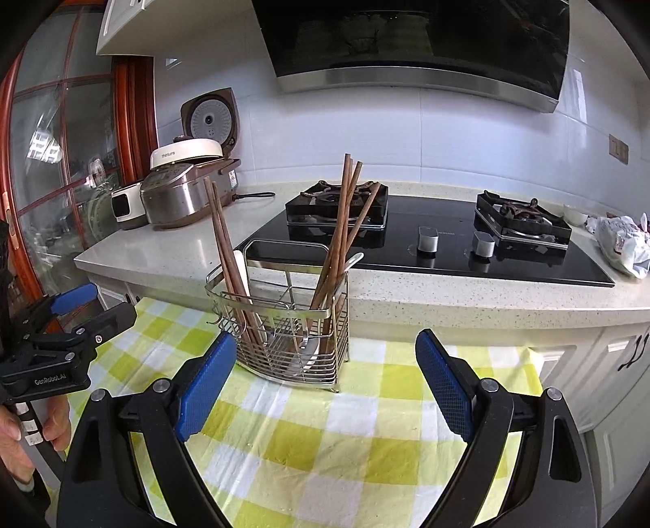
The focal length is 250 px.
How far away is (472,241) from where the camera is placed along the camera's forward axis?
1.389ft

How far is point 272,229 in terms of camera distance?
53.2cm

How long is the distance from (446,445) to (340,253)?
253 millimetres

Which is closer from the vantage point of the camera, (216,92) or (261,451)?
(261,451)

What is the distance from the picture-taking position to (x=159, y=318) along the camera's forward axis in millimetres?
436

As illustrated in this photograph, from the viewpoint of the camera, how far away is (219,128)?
0.764m

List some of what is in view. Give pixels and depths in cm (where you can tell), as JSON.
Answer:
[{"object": "plastic bag", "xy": [626, 243]}, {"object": "pale spoon handle", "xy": [243, 276], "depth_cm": 30.4}]

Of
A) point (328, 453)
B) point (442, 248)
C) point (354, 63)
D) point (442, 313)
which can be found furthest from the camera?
point (354, 63)

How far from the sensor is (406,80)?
1.803 feet

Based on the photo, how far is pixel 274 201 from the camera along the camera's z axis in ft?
2.595

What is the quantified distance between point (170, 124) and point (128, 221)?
1.672 ft

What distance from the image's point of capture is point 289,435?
0.243 m

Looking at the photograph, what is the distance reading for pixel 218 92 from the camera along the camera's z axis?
0.671 m

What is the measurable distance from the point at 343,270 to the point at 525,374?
12.55 inches

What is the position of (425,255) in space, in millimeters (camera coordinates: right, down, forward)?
(161, -21, 387)

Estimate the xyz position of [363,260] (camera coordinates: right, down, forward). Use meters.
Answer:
(0.058, -0.012, 0.391)

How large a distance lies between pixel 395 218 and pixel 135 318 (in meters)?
0.526

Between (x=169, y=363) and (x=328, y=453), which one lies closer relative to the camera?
(x=328, y=453)
